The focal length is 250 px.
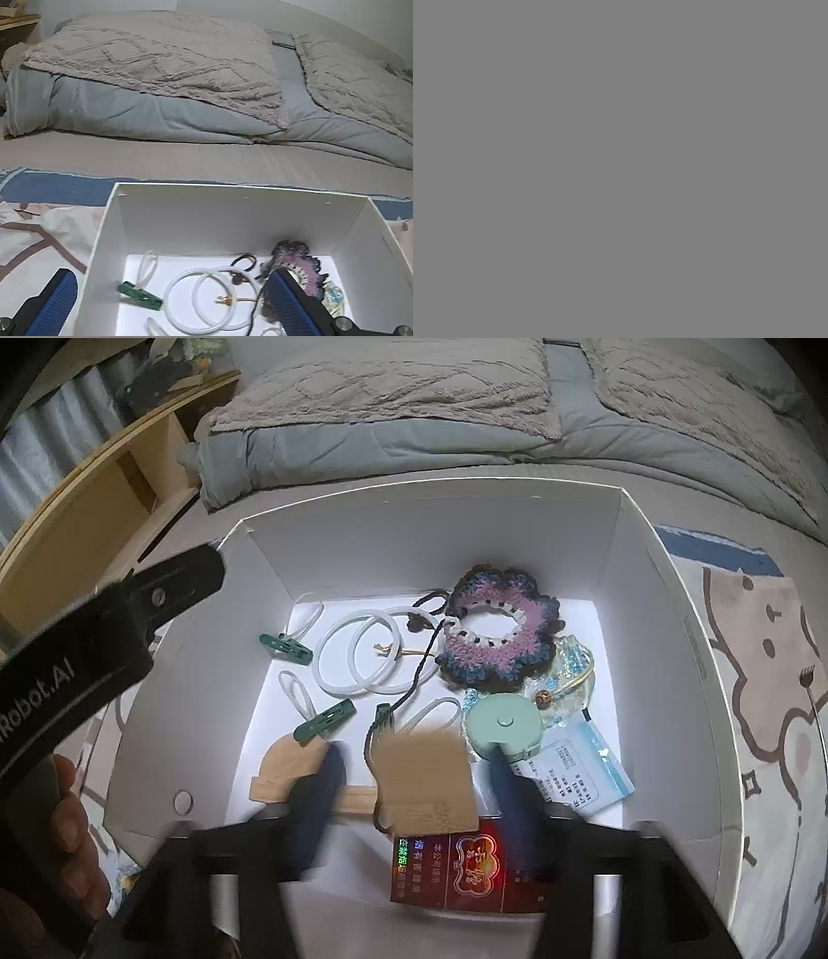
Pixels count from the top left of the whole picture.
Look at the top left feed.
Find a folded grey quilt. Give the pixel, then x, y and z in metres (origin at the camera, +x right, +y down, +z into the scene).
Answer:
(172, 86), at (-0.076, -0.197, 0.576)

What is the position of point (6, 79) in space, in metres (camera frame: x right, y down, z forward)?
(-0.551, -0.283, 0.509)

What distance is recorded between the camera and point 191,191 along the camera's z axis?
246 millimetres

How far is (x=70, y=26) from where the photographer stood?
1.888ft

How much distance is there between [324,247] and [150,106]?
0.460 m

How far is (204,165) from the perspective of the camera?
0.512 m

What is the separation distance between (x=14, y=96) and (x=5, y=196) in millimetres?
290

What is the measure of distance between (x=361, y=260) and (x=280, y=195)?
0.504 ft

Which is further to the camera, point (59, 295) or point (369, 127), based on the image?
point (369, 127)

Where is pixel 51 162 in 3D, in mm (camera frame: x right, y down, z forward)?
(-312, -20, 437)

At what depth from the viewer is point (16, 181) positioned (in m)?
0.352

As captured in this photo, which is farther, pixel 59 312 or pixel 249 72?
pixel 249 72

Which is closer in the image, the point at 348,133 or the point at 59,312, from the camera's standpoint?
the point at 59,312

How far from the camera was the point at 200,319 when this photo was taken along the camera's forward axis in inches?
9.22

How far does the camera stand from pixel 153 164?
1.610 feet

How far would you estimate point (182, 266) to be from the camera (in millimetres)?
291

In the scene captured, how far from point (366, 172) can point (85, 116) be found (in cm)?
74.8

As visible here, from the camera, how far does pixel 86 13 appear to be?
733 mm
